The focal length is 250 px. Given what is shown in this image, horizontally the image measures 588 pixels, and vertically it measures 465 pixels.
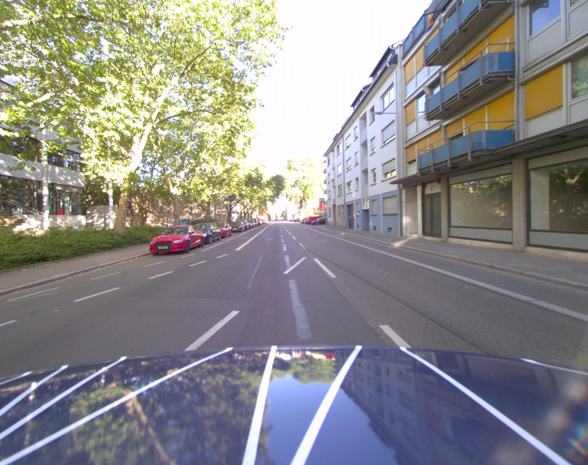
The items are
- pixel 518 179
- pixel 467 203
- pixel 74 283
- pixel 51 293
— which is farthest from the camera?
pixel 467 203

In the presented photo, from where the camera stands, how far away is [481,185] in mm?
12778

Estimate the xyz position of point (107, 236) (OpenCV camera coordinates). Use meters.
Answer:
(-10.39, 0.23, 13.08)

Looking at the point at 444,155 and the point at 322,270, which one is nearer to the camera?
the point at 322,270

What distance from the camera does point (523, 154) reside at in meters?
9.12

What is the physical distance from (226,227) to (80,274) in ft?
48.5

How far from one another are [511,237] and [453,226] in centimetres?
335

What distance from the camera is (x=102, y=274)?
8.40 m

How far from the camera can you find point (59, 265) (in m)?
9.18

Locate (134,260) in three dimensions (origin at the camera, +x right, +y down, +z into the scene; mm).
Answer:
(-7402, 1268, 11035)

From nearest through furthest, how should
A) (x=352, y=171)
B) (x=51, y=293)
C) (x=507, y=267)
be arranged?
(x=51, y=293) → (x=507, y=267) → (x=352, y=171)

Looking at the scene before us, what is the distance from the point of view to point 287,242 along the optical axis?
17.3 meters

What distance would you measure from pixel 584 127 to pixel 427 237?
9109mm

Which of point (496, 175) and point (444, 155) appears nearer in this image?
point (496, 175)

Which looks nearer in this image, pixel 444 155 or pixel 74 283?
pixel 74 283

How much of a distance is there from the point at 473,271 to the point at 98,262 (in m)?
14.0

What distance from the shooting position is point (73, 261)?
987cm

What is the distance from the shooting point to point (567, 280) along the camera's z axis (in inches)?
262

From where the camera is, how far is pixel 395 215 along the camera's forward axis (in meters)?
19.0

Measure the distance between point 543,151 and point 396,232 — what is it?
10.8 meters

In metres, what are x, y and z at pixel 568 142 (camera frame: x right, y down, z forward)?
(7.74, -2.58, 7.66)

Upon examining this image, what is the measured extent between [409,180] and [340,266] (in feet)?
30.3

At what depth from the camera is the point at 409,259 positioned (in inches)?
410
